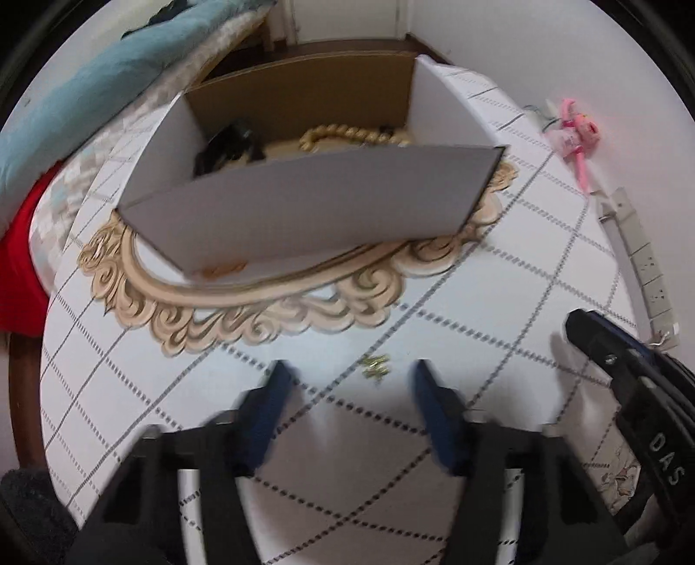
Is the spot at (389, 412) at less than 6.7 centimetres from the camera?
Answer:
no
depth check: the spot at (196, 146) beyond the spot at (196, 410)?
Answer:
yes
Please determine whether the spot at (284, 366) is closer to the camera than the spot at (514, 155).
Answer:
yes
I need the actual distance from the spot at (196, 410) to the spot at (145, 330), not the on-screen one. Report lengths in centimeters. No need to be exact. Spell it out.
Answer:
six centimetres
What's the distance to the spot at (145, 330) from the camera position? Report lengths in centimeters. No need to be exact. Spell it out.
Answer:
thirteen centimetres
